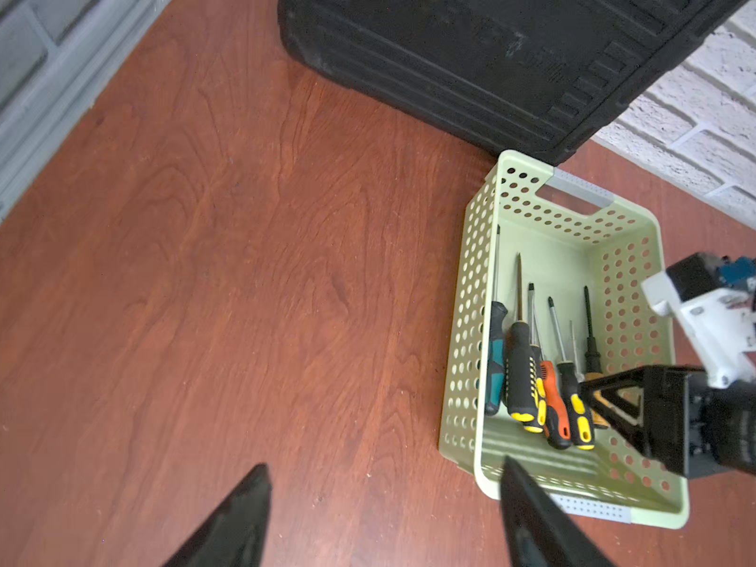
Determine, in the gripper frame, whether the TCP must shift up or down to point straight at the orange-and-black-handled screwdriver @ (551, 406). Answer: down
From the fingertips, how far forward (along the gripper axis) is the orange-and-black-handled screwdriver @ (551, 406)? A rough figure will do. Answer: approx. 18 centimetres
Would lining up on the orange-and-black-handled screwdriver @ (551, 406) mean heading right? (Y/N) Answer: Y
